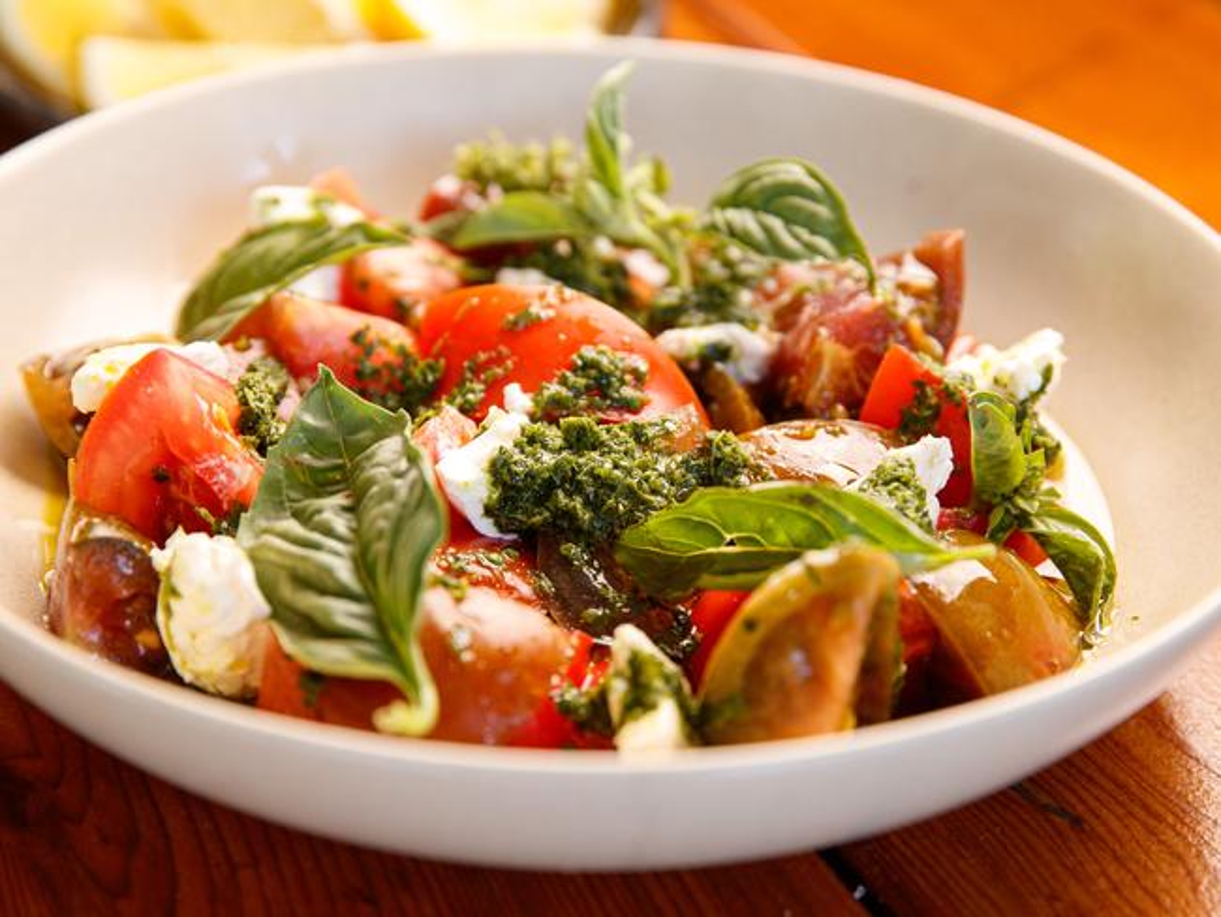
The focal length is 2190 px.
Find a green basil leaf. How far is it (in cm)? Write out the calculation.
Location: (765, 536)
Endpoints: (615, 547), (990, 547)
Size in the image = 990 - 615 = 375 px
Physical size ≈ 6.2 cm
Distance from the camera = focal length * physical size / size in the image = 2190 * 6.2 / 375 = 36.2 cm
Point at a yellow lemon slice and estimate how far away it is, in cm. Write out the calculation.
Location: (164, 64)
Endpoints: (81, 74), (331, 46)
Size in the image = sqrt((331 - 81)^2 + (74 - 46)^2) = 252 px
Physical size ≈ 6.8 cm
Distance from the camera = focal length * physical size / size in the image = 2190 * 6.8 / 252 = 59.1 cm
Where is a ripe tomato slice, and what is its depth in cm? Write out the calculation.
Location: (543, 341)
Endpoints: (423, 318), (686, 378)
Size in the image = sqrt((686 - 423)^2 + (378 - 318)^2) = 270 px
Physical size ≈ 5.3 cm
Distance from the camera = focal length * physical size / size in the image = 2190 * 5.3 / 270 = 43.0 cm
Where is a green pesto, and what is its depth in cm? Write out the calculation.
Location: (603, 476)
Endpoints: (491, 491), (748, 457)
Size in the image = sqrt((748 - 491)^2 + (491 - 457)^2) = 259 px
Physical size ≈ 4.5 cm
Distance from the camera = focal length * physical size / size in the image = 2190 * 4.5 / 259 = 38.1 cm
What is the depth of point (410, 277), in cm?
47.6
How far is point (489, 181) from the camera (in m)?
0.504
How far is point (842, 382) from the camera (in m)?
0.443
